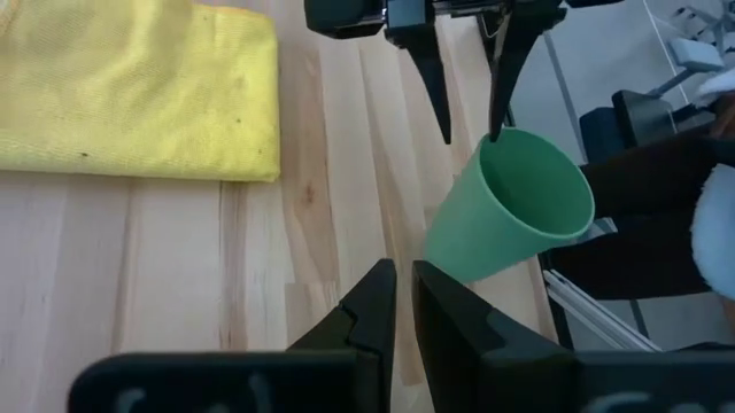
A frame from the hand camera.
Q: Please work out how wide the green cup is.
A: 7.5 cm
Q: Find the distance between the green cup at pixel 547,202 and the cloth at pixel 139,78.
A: 29.3 cm
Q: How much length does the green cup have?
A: 11.2 cm
